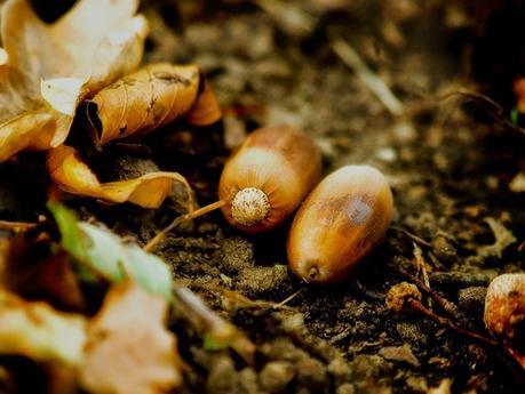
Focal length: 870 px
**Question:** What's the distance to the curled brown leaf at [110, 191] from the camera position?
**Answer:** 164 millimetres

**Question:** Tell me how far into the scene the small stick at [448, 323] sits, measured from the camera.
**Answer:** 165 millimetres

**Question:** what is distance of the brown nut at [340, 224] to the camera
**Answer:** 166 millimetres

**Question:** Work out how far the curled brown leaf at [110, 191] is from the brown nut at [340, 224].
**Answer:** 44 millimetres

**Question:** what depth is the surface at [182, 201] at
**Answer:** 181 millimetres

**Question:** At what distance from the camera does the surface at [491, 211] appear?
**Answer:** 202 millimetres

